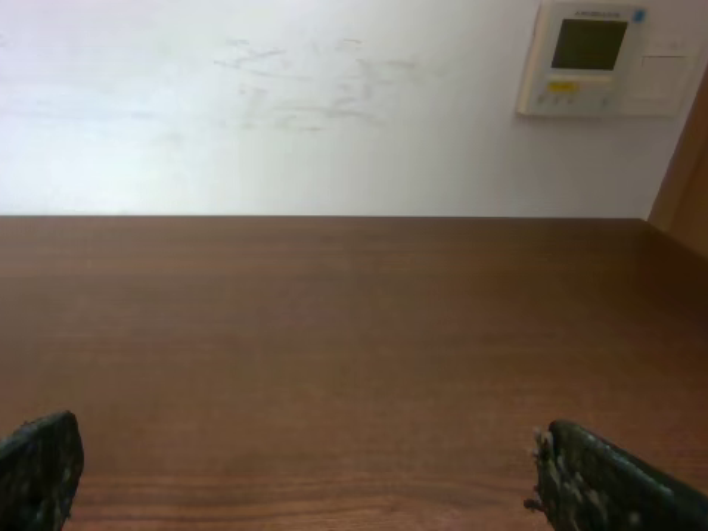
Could you check which is nearer to the camera, the spot at <239, 388> or the spot at <590, 465>?
Answer:
The spot at <590, 465>
Distance of the spot at <589, 227> from camera < 2000mm? Reply YES or NO.
Answer:
YES
Depth of the spot at <480, 95> from the viewer?
Answer:
Around 601mm
Based on this photo, what's the distance between the spot at <78, 242> and the spot at <239, 388>?
Answer:
Around 308mm
Figure out the depth difference between the spot at <379, 434> and the closer spot at <34, 446>
Answer:
Around 246mm
does the spot at <78, 242> sit further than 770mm away from the lens
Reply YES or NO.
Answer:
NO
what's the real distance the spot at <34, 446> to the spot at <480, 95>
Answer:
Around 614mm
